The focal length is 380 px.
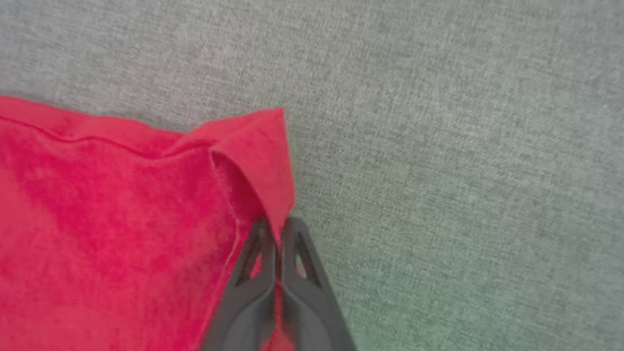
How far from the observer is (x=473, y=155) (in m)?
0.121

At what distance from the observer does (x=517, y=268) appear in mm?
117

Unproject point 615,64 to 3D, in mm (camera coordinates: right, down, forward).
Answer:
(93, -34, 124)

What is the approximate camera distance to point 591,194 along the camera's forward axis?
0.390 ft

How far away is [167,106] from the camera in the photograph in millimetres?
127

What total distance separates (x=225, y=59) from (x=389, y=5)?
57mm

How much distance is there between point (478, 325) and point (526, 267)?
22mm

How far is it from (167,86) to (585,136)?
132mm

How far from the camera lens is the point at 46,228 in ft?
0.384

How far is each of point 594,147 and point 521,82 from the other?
0.029m

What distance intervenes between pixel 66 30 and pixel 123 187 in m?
0.067

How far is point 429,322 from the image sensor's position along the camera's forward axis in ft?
0.380

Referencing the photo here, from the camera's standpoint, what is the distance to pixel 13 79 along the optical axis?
132mm

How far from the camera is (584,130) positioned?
4.78 inches

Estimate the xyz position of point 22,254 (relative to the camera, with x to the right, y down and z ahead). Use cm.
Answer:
(-9.6, 2.6, 11.6)

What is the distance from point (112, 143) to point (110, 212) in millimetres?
22

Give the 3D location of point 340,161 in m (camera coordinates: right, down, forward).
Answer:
(0.009, -0.004, 0.122)

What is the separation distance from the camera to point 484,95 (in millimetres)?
124
